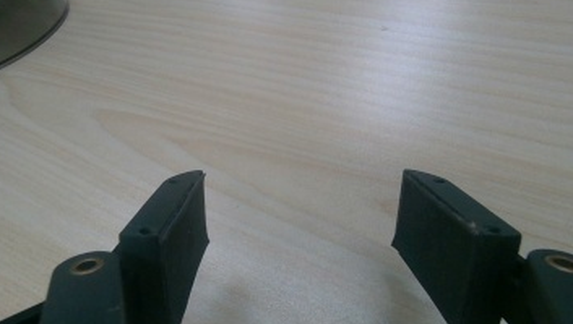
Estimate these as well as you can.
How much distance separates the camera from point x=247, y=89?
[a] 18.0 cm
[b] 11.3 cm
a

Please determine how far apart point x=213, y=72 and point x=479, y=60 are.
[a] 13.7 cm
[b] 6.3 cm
a

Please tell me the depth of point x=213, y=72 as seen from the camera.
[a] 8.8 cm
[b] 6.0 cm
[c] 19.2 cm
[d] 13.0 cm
c

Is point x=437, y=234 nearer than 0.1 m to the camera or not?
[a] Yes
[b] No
a

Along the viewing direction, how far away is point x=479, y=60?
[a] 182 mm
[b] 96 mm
a

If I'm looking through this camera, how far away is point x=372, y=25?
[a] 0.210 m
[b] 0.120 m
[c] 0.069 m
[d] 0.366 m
a

